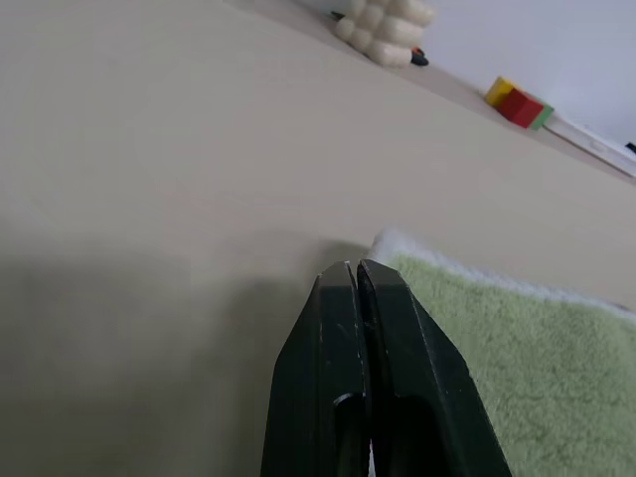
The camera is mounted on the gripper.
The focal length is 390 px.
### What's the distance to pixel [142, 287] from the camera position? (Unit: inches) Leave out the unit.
4

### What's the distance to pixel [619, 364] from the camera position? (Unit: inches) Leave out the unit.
5

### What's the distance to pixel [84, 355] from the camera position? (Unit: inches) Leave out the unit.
3

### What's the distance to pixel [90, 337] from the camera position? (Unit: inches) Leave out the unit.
3

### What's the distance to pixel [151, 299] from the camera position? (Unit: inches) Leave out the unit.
4

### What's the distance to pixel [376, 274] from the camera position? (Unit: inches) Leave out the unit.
3

